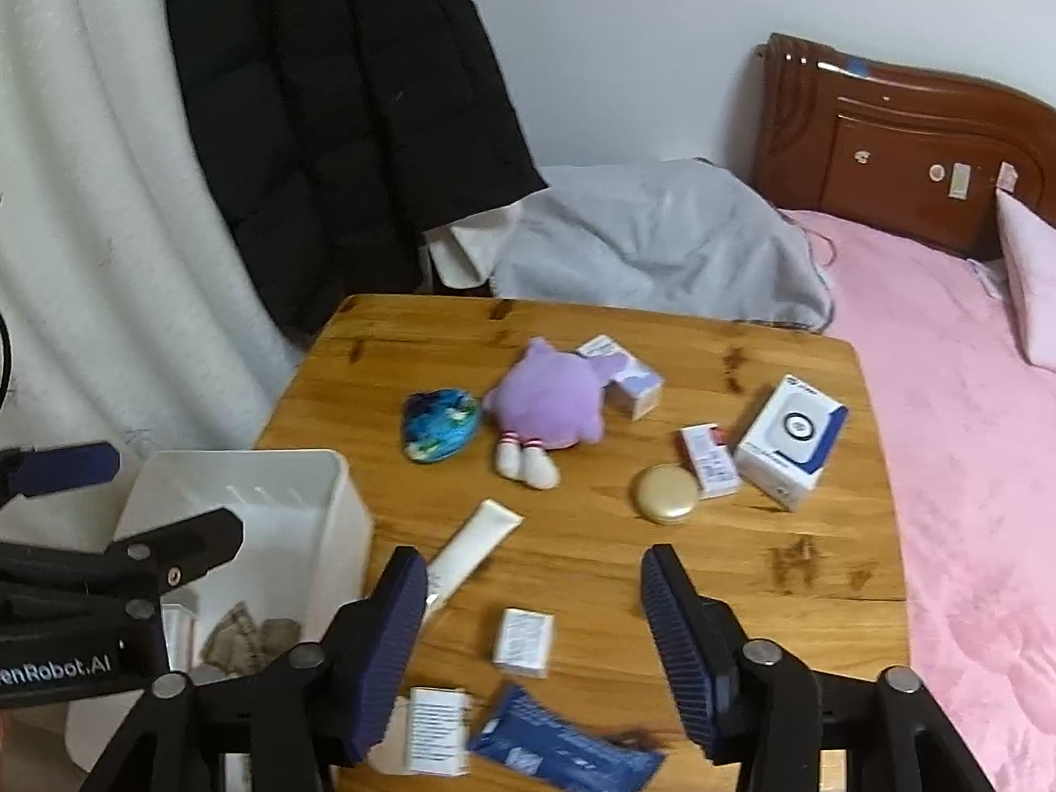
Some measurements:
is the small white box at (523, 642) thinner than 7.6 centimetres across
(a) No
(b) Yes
b
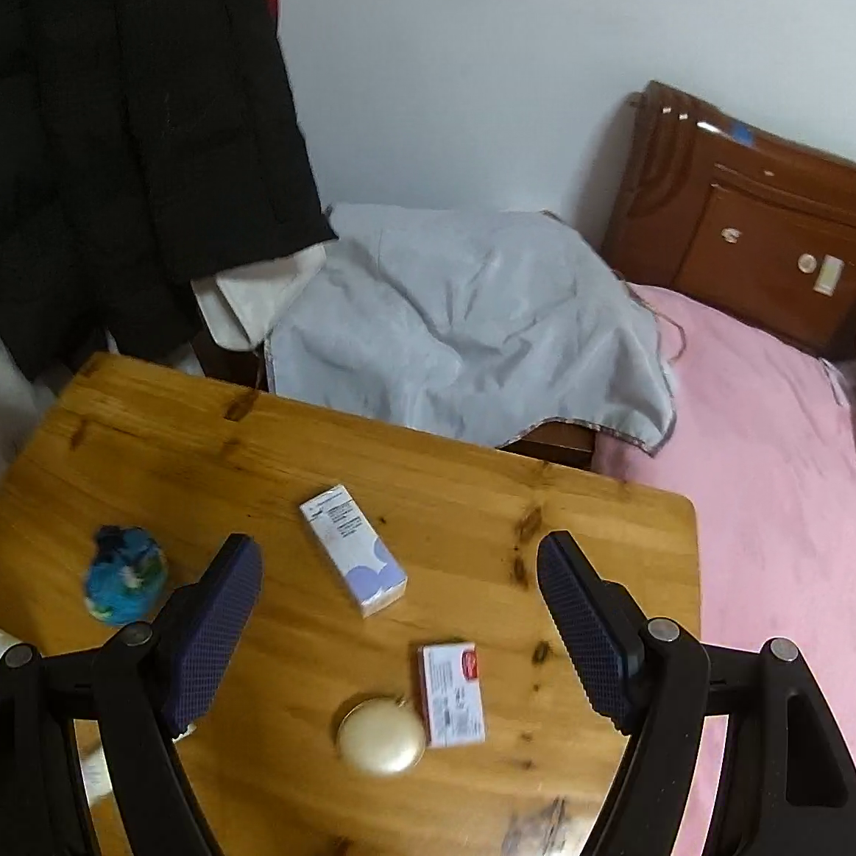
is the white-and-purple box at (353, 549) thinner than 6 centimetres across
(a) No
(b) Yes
b
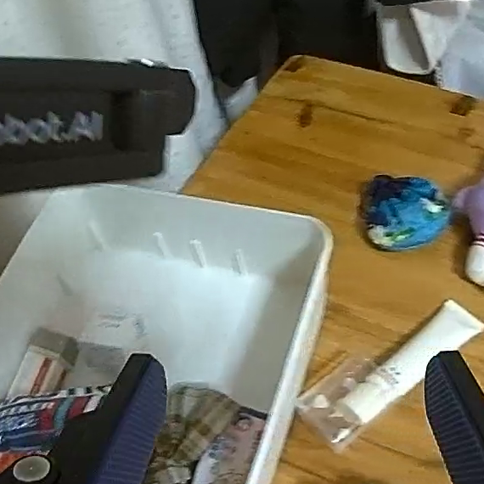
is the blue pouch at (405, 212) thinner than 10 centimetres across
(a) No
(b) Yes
b
